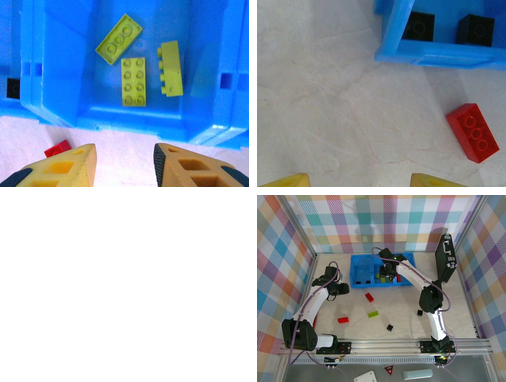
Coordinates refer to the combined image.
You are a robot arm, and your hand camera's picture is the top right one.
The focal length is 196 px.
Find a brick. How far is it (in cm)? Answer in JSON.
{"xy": [472, 132], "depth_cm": 22.4}
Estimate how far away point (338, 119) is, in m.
0.224
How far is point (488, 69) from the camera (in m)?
0.247
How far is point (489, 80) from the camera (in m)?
0.248
